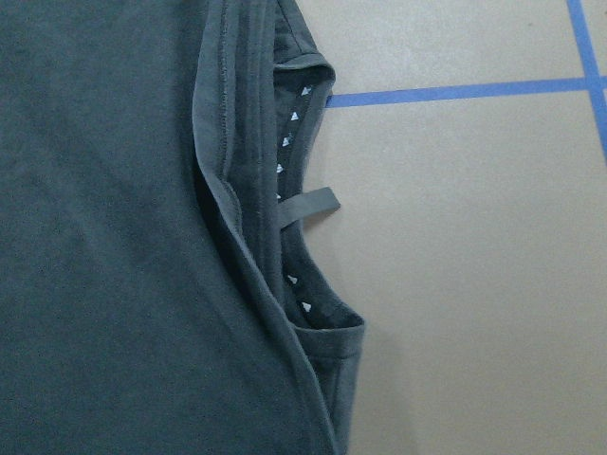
The camera is separated from the spot at x=281, y=266 by 26.8 cm.
The depth gap between the spot at x=494, y=395 and the farther spot at x=93, y=27 is 7.3 cm.
From the lens, the spot at x=250, y=334 is about 25.3 cm away.
